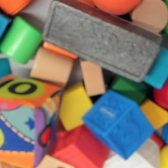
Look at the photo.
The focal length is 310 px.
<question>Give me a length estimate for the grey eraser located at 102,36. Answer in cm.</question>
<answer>12.8 cm</answer>
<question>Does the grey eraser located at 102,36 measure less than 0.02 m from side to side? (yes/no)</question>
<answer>no</answer>
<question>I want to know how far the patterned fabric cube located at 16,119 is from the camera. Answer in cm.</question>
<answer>32.4 cm</answer>
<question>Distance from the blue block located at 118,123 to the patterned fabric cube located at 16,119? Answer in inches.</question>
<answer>4.5 in</answer>
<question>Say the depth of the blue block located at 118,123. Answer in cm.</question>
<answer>35.4 cm</answer>
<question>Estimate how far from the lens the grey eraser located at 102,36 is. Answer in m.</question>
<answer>0.341 m</answer>
